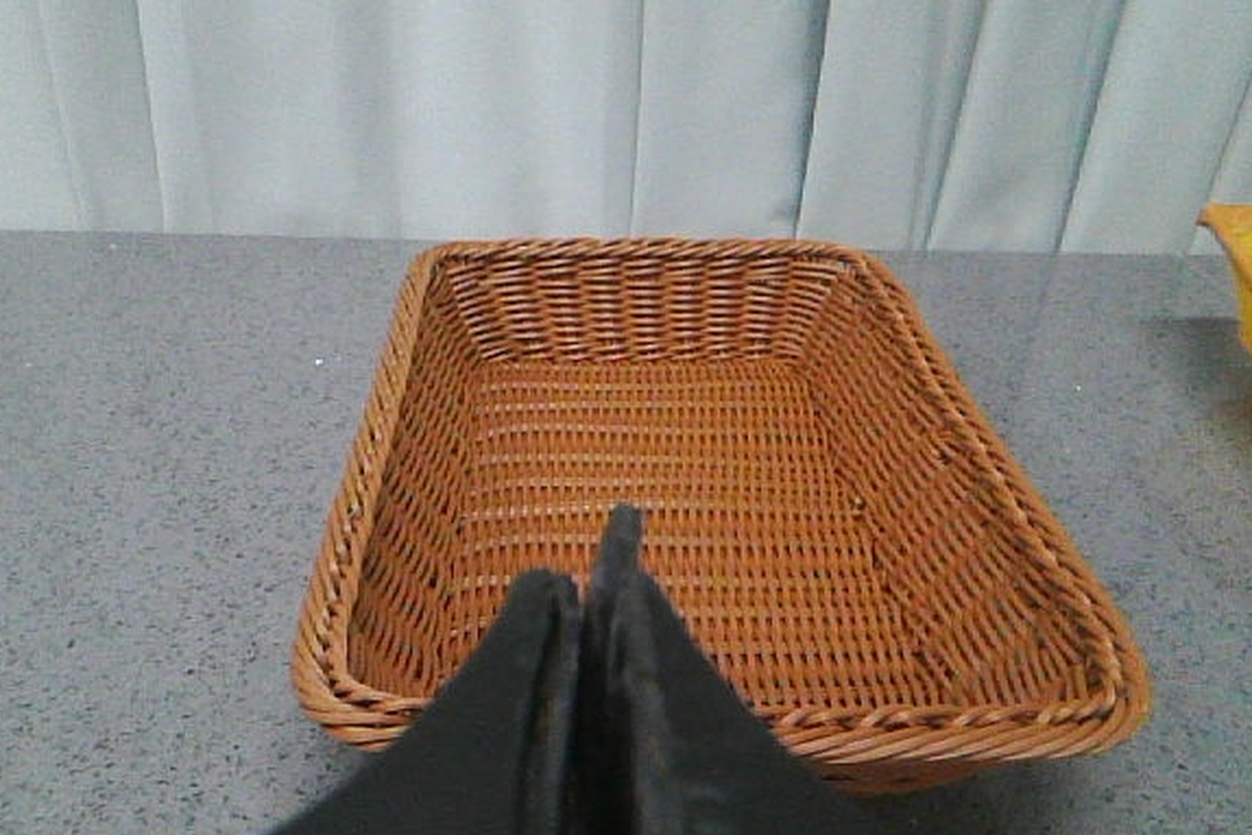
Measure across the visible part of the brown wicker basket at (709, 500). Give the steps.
Physical span: about 24.5 cm
Edge pixels: (345, 476), (1063, 533)
Span in the image = sqrt((1063 - 345)^2 + (533 - 476)^2) = 720 px
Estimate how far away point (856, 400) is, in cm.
50.0
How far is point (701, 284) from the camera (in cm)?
56.4
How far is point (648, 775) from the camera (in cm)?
7.6
